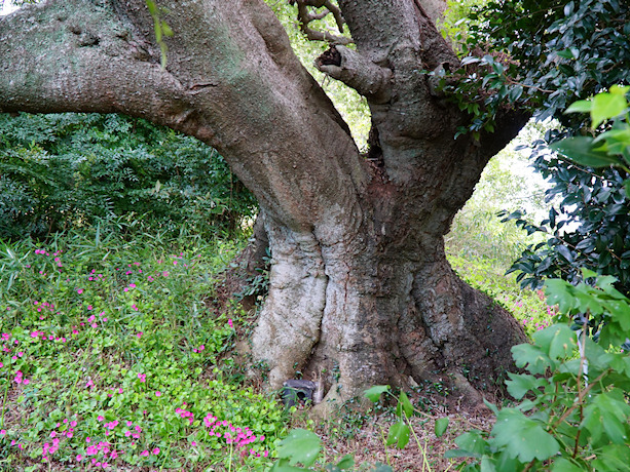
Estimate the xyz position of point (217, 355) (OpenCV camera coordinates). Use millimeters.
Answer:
(-721, 886, 3377)

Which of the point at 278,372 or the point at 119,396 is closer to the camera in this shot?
the point at 119,396

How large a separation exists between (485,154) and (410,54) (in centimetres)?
107

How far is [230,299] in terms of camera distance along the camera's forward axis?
12.3 ft

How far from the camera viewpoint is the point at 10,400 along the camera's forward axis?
9.05ft

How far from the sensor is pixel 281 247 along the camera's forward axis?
3.37 meters

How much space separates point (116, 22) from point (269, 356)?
2.33 meters

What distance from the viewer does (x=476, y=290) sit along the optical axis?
4.39m

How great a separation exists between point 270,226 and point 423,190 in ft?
3.84

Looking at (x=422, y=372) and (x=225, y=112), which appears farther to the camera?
(x=422, y=372)

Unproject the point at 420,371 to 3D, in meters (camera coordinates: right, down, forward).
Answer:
(0.82, 1.06, 3.53)

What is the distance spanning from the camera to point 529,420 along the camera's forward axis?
994 millimetres

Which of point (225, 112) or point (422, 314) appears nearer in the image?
point (225, 112)

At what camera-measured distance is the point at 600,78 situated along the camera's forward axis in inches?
70.9

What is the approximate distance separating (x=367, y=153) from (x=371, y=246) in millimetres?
854

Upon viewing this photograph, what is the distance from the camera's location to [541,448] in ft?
2.96

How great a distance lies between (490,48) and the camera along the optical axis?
2.71 m

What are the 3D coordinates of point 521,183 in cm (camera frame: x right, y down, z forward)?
(392, -100, 858)

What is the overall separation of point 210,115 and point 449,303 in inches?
95.0

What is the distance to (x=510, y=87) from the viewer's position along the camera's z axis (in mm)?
2321

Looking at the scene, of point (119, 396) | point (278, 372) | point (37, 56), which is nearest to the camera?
point (37, 56)

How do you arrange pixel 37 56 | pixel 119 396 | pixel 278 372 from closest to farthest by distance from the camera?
pixel 37 56 < pixel 119 396 < pixel 278 372

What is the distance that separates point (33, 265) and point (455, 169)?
344 centimetres
